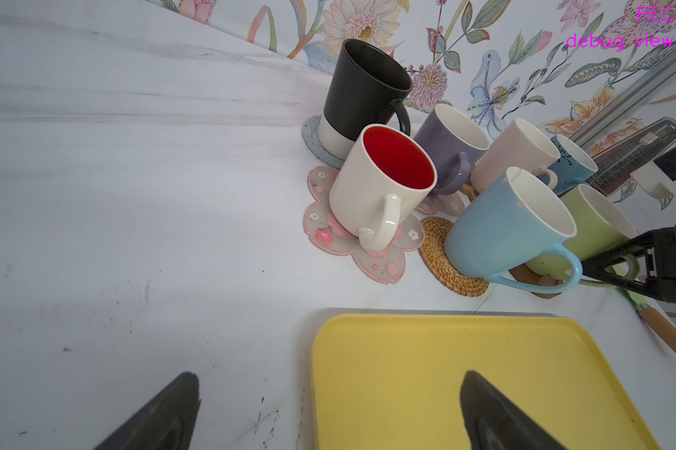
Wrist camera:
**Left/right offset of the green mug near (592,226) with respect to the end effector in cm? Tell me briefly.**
Close to 30.5 centimetres right.

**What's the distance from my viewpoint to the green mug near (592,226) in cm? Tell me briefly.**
The camera is 31.2 centimetres from the green mug near (592,226).

